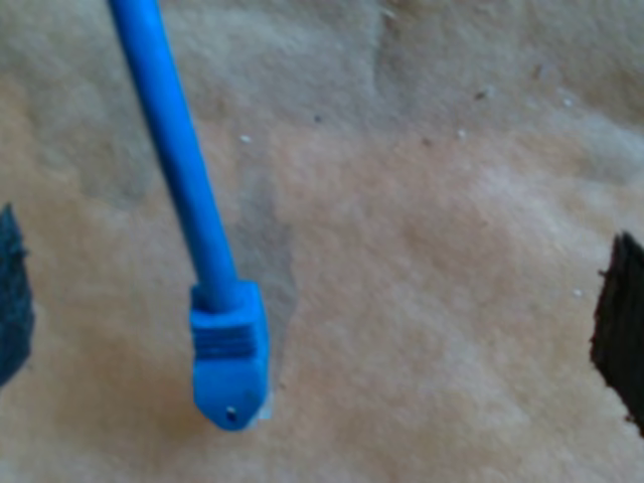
the spot at pixel (x=454, y=184) distance from lens (centimeters) ... 11.8
Distance (the spot at pixel (x=329, y=326), the spot at pixel (x=512, y=354)) (centimeters) ... 3.9
the spot at pixel (x=58, y=91) distance from the spot at pixel (x=538, y=372) (centimeters) ... 10.8
the spot at pixel (x=538, y=372) camera depth (centimeters) ... 12.9
camera range to the spot at pixel (x=58, y=91) (centimeters) ... 10.9
true distance the spot at pixel (x=361, y=327) to the spot at pixel (x=7, y=197) (centimeters) ... 7.1
the spot at pixel (x=512, y=354) depth (from camera) (centimeters) ... 12.8
measured depth of the spot at pixel (x=361, y=327) (centimeters) ... 12.4
